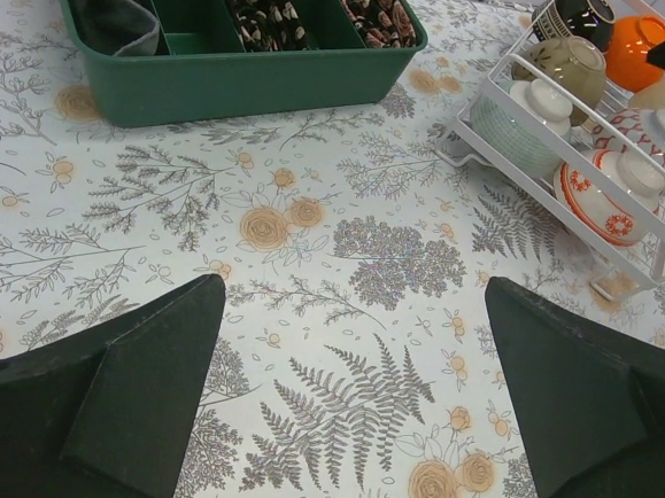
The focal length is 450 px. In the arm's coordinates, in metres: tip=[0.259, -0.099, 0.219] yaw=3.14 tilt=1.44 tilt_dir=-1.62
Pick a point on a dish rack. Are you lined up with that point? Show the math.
Dish rack: at (664, 255)
Spot straight below the gripper: (249, 399)
Offset right in the picture ≈ 0.383 m
Offset up in the picture ≈ 0.155 m
Picture right, in the arm's axes = (cos(yaw), sin(yaw)) = (cos(3.14), sin(3.14)) = (-1.000, 0.002)
Picture up, in the arm's axes = (-sin(yaw), cos(yaw)) = (-0.002, -1.000)
Move = offset right × picture right + offset up × picture up = 0.383 × (-1.000, 0.002) + 0.155 × (-0.002, -1.000) = (-0.383, -0.154) m
New position = tip + move = (0.259, -0.099) + (-0.383, -0.154) = (-0.124, -0.253) m
Distance to move = √((-0.383)² + (-0.154)²) = 0.413 m
Lined up (within 0.02 m)? 0.413 ≥ 0.02, so no
